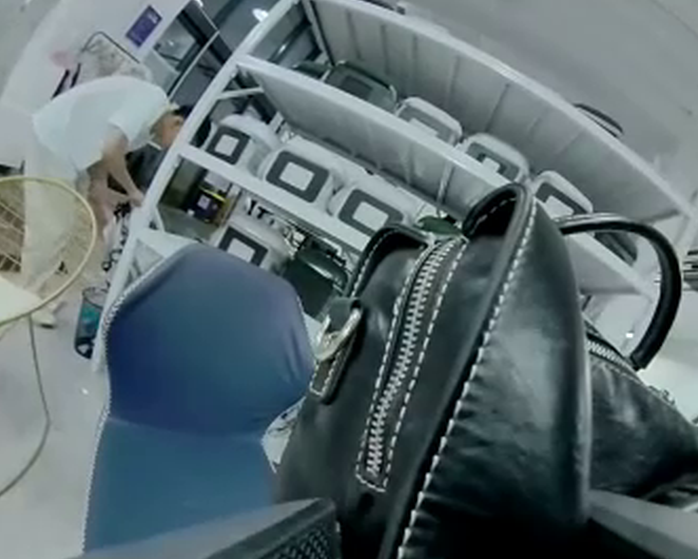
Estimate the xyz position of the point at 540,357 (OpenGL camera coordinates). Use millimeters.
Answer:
(55, -22, -79)

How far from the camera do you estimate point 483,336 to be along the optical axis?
0.277ft

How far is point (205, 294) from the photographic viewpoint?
0.679m

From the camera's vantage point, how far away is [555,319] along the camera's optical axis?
0.271 feet

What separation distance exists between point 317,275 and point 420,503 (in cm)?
134.1

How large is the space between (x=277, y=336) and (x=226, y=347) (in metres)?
0.118

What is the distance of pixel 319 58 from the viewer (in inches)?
75.20

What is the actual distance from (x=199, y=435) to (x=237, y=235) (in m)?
0.935

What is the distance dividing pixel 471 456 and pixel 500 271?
0.057 meters

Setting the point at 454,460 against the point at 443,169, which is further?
the point at 443,169

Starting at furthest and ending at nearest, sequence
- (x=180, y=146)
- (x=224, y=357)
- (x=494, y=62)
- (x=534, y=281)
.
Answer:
(x=180, y=146) → (x=494, y=62) → (x=224, y=357) → (x=534, y=281)

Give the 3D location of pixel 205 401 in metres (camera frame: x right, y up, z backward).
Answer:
(-0.333, -0.259, -0.686)

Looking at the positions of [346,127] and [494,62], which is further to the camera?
[346,127]

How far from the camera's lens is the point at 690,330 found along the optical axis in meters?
3.047

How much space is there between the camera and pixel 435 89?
1.469m

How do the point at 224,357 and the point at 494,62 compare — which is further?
the point at 494,62

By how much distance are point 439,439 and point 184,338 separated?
689mm

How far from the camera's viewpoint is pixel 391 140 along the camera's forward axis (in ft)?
4.244

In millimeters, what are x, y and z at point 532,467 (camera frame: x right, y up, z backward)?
(48, -51, -66)

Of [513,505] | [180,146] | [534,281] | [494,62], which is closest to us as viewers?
[513,505]

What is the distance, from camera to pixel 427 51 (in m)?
1.250

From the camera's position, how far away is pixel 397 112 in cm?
131.5

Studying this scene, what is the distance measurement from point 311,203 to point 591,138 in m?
1.137
